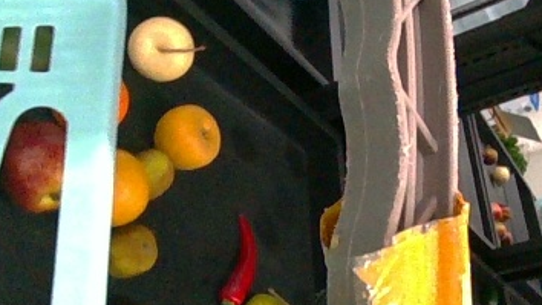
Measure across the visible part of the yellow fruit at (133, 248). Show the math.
Actual size ≈ 5.5 cm
Edge pixels: (133, 224), (133, 276)
Size in the image = 276 − 224 = 52 px
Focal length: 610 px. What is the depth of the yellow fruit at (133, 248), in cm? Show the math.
Distance from the camera = focal length × actual size / size in the image = 610 × 5.5 / 52 = 64.5 cm
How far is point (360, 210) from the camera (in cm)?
7.6
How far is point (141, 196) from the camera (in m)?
0.649
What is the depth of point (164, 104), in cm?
80.0
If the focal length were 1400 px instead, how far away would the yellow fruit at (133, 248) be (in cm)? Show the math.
Distance from the camera = focal length × actual size / size in the image = 1400 × 5.5 / 52 = 148.1 cm
